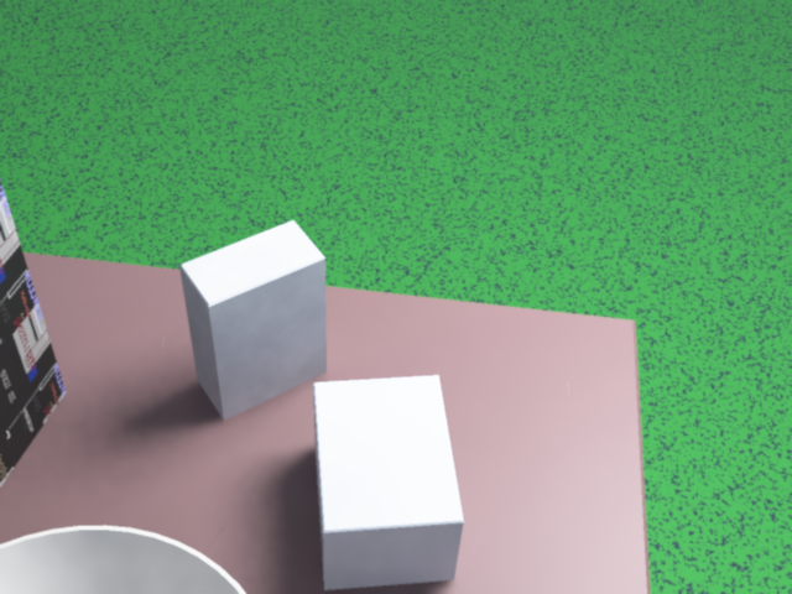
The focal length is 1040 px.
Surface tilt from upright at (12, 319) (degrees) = 0
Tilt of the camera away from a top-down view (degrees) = 43
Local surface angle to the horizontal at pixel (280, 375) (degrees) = 90
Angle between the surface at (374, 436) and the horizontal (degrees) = 0
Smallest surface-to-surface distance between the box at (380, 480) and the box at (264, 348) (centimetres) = 3.6
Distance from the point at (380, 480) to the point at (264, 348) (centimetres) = 9.6
